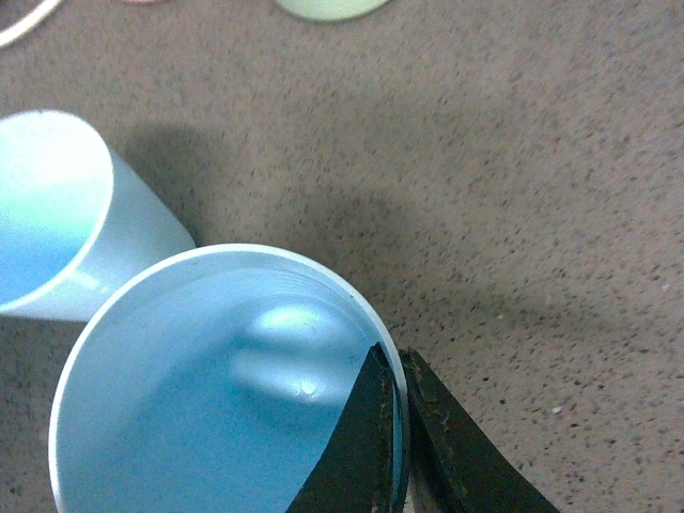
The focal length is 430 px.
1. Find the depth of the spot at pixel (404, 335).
195 mm
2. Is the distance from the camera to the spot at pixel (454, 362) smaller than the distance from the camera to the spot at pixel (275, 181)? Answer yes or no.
yes
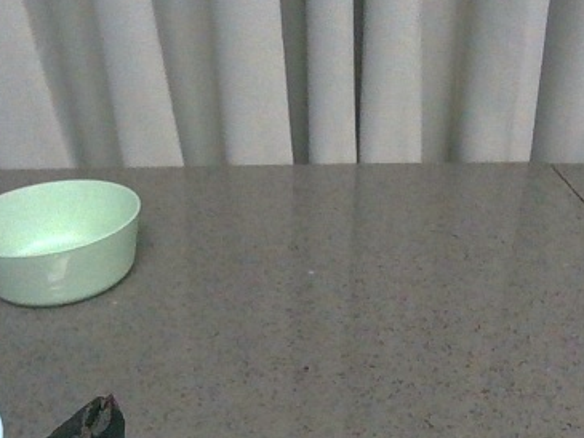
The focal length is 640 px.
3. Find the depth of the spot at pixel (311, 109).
633 mm
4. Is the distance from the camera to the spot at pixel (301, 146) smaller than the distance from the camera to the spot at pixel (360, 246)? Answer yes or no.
no
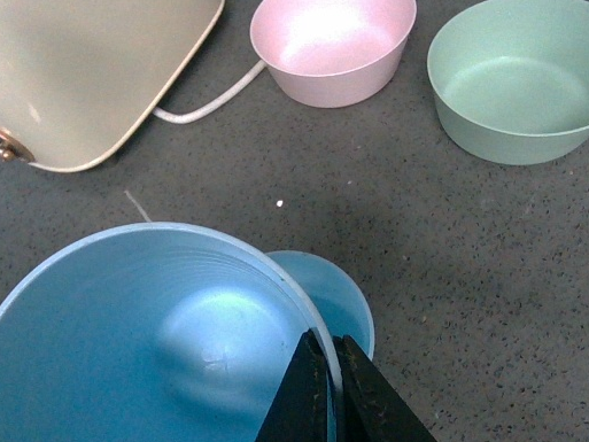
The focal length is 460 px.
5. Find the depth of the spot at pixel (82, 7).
285 mm
